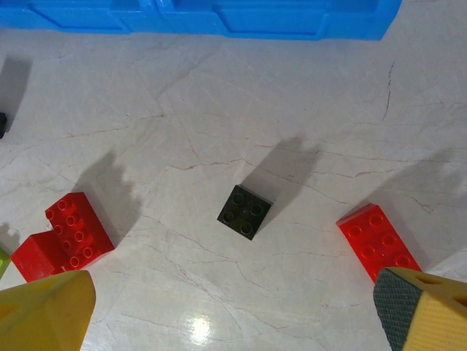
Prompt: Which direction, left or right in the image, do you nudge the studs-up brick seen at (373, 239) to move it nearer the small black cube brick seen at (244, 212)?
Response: Left

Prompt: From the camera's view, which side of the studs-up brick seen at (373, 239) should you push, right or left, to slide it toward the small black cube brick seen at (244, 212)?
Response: Right

